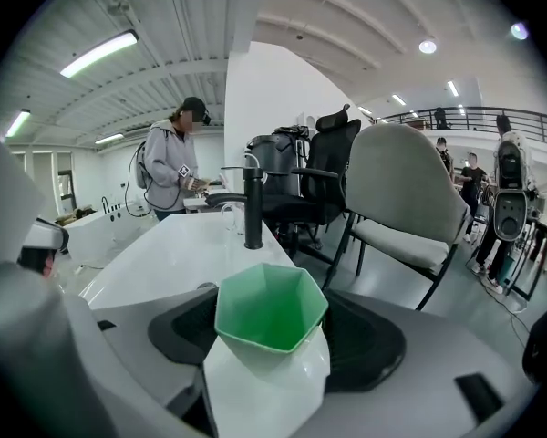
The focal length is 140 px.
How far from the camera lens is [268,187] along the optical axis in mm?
1251

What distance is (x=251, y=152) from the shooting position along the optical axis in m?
1.488

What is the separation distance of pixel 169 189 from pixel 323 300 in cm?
109.3

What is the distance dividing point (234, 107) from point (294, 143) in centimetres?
95.9

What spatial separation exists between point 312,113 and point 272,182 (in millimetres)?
2250

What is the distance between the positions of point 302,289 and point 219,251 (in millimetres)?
257

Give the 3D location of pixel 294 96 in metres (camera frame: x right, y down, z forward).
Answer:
(0.388, -2.309, 2.089)

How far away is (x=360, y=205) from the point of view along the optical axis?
1.371 feet

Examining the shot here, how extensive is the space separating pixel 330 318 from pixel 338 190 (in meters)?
0.803

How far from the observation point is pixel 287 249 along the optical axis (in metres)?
1.049

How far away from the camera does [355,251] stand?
1207mm

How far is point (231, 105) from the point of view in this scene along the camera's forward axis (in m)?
1.385

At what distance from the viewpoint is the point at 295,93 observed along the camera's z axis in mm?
2090

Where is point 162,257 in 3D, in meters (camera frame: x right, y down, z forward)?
(-0.256, 0.089, 0.262)

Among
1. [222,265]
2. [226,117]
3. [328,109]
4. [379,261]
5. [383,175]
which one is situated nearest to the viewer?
[222,265]

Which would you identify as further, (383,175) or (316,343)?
(383,175)

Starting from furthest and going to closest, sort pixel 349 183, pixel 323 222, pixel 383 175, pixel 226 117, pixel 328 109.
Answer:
pixel 328 109 > pixel 226 117 > pixel 323 222 > pixel 349 183 > pixel 383 175

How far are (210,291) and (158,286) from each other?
0.708 ft

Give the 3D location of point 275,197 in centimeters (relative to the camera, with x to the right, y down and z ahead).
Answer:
(1.8, -17.3, 110.1)

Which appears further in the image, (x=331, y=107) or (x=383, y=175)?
(x=331, y=107)

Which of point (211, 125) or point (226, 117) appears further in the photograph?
point (211, 125)

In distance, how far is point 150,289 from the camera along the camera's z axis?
174mm

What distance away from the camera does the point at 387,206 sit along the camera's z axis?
0.330m
